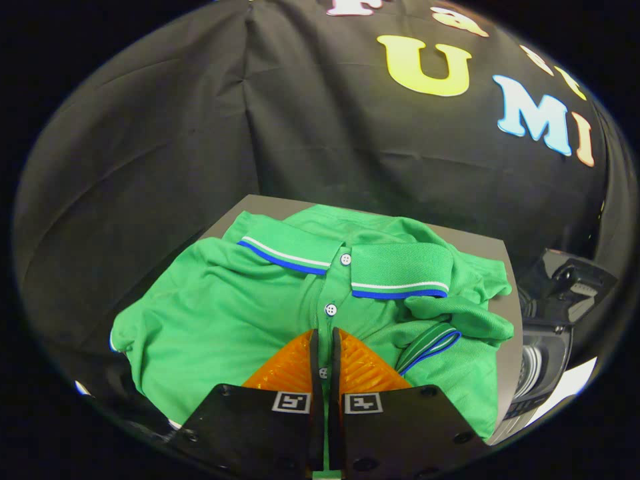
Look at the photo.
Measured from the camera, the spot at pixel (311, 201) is 0.858 metres away.
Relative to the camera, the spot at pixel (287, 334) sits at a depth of 0.149 metres.
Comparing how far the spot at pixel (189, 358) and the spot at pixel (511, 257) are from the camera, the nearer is the spot at pixel (189, 358).
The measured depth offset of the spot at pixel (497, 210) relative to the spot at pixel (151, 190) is 0.199 metres.
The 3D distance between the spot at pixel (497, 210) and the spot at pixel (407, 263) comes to 0.805 metres.
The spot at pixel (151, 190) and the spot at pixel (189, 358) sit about 0.548 metres from each other.
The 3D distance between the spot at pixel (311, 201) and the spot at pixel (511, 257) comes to 0.987 metres.
